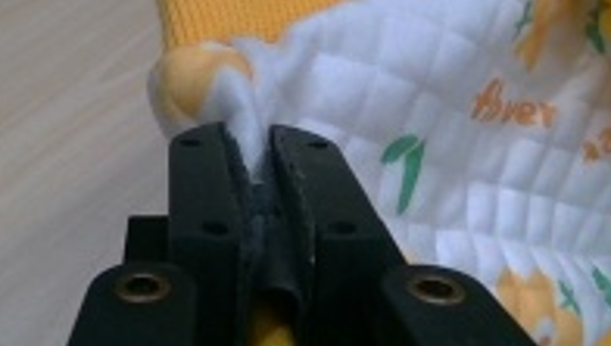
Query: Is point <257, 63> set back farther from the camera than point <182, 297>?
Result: yes
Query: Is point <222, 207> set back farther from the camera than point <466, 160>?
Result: no
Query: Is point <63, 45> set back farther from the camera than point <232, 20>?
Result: yes
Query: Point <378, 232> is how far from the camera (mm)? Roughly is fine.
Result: 79 millimetres
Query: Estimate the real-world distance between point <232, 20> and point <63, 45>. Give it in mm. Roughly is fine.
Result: 225 millimetres
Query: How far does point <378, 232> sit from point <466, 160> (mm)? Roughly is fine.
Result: 55 millimetres
